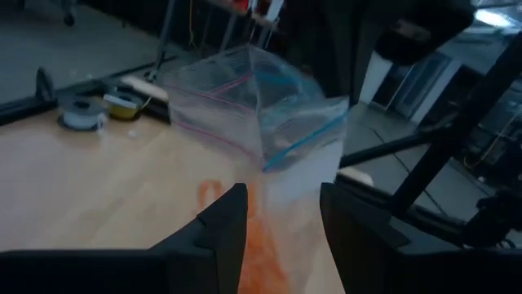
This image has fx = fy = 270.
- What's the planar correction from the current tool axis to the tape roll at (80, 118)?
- Left: 30.9 cm, down: 4.3 cm
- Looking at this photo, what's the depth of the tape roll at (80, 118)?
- Roughly 42.7 cm
